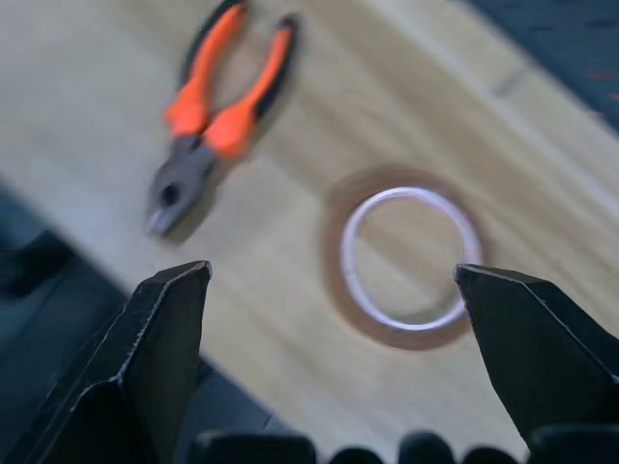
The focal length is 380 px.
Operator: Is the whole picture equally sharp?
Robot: No, the gripper is fairly sharp while the surface beyond it is blurry.
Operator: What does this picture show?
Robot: A pair of orange-and-black pliers and a roll of brown tape lie on a light wooden surface, with the dark fingers of a gripper reaching in from the bottom.
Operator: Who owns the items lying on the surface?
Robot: The photo can't show who owns them, so I can't tell.
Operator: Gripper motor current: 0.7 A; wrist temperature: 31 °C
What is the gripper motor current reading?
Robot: The gripper motor current is 0.7 A.
Operator: What's the range from the camera to the tape seen at 403,253?
Robot: 213 mm.
